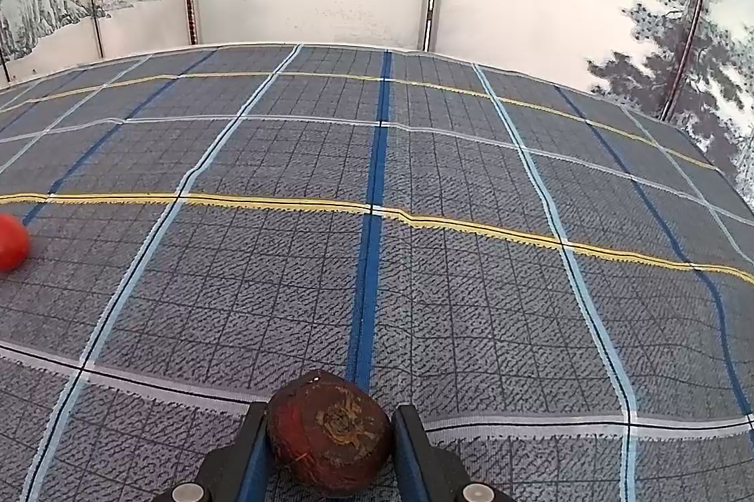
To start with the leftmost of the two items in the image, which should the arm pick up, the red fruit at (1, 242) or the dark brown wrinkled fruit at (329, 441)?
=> the red fruit
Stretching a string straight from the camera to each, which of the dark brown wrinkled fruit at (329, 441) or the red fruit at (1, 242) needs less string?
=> the dark brown wrinkled fruit
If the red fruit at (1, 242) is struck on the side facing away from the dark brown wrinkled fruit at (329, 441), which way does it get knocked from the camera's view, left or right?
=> right
